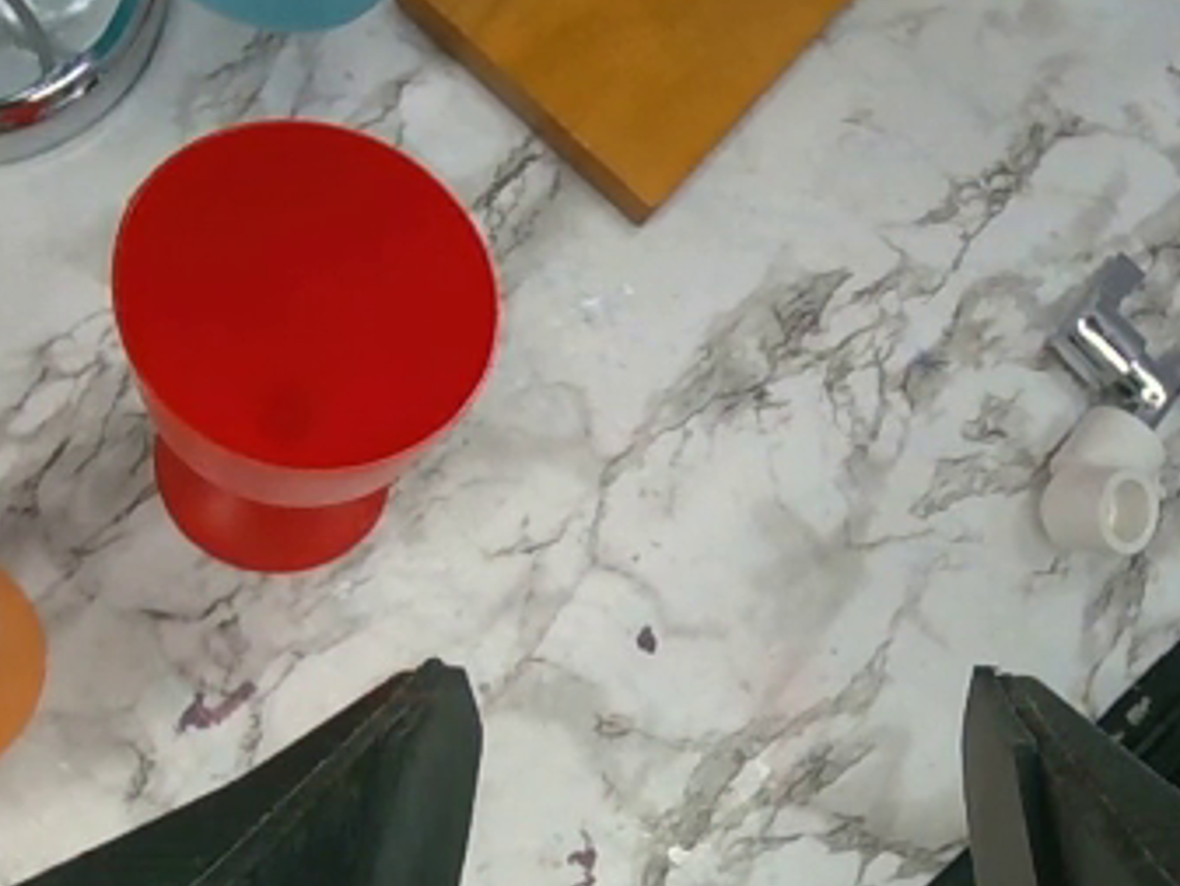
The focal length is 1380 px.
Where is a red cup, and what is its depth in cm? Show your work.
Location: (306, 323)
Endpoints: (137, 380), (498, 292)
Size in pixels = sqrt((498 - 137)**2 + (380 - 292)**2) = 372 px
True size ~ 8.2 cm
Depth = focal length * true size / size in pixels = 1380 * 8.2 / 372 = 30.4 cm
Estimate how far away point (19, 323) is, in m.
0.434
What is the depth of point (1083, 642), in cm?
56.9
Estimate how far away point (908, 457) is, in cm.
55.1
